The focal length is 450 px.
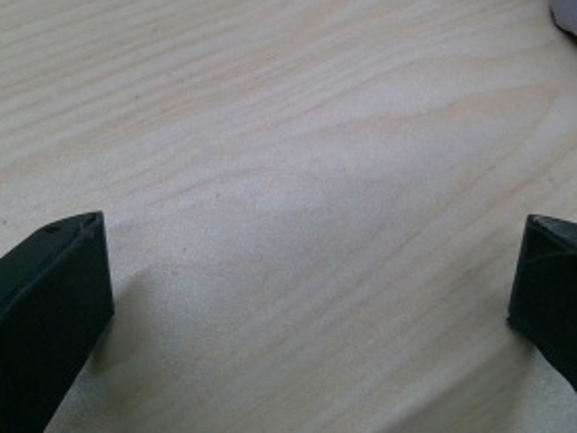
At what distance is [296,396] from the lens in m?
0.091

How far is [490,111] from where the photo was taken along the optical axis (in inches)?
4.93

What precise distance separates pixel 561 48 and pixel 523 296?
9.0cm

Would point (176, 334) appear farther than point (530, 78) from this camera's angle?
No

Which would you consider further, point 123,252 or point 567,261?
point 123,252

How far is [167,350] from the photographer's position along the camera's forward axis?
9.5 cm

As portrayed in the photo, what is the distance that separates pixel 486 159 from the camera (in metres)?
0.118

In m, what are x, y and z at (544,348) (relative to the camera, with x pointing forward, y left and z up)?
(0.084, -0.047, -0.024)

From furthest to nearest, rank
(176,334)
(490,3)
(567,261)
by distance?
(490,3)
(176,334)
(567,261)

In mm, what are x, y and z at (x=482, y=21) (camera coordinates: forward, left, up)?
(141, -60, 60)

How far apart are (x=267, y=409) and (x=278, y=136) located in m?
0.067

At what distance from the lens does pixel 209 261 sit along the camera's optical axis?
0.341 feet

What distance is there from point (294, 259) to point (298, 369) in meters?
0.024

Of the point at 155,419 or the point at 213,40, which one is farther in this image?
the point at 213,40

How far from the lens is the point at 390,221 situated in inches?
4.31

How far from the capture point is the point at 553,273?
77 millimetres

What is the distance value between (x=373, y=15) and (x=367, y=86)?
2.9 centimetres

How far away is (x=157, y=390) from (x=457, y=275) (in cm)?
7.0

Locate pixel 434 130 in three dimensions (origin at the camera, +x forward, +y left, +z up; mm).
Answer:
(122, -39, 23)

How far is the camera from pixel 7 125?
12.0 cm

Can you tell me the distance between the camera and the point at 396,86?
0.421 feet

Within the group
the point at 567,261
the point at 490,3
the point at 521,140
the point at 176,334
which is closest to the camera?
the point at 567,261

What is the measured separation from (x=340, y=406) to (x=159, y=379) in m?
0.037
